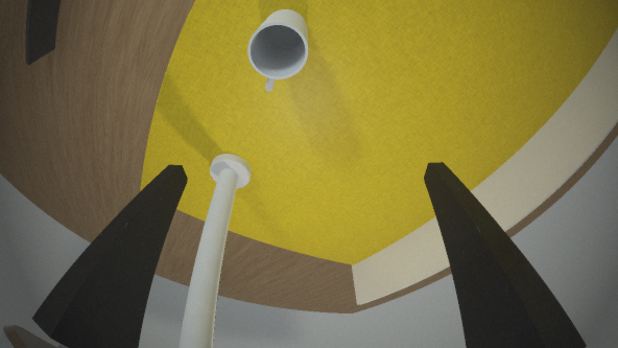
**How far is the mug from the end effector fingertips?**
Approx. 29.2 cm

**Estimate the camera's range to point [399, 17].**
Approx. 31.7 cm

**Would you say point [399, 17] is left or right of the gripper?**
Right

